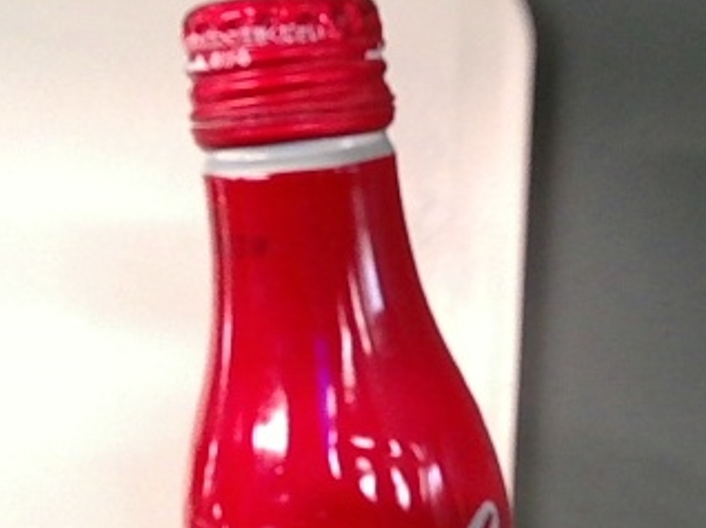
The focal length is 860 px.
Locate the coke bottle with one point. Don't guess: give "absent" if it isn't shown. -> <334, 475>
